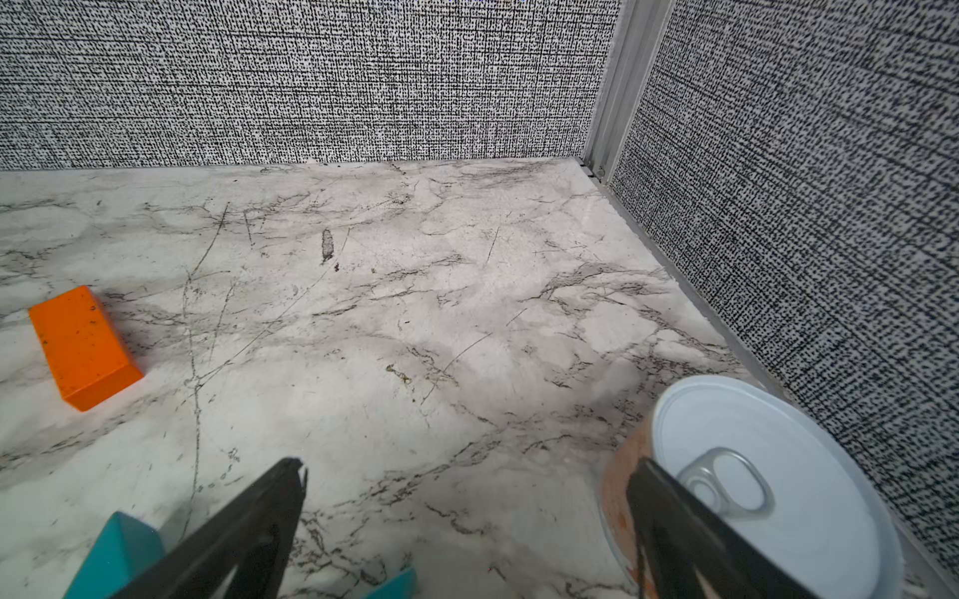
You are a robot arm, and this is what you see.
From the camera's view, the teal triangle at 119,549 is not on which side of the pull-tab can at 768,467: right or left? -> right
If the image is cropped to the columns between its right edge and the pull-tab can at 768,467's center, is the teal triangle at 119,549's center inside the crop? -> no
